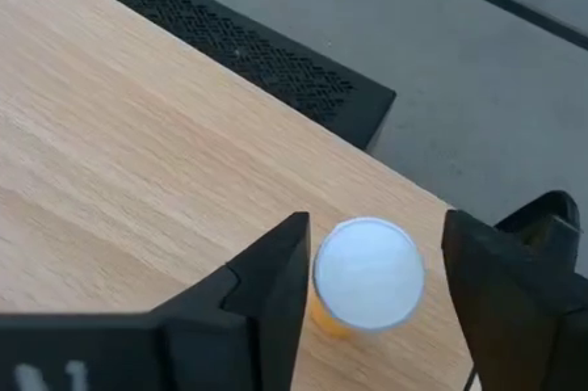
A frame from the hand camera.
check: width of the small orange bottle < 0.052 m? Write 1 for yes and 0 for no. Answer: 1
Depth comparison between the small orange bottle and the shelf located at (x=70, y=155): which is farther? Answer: shelf
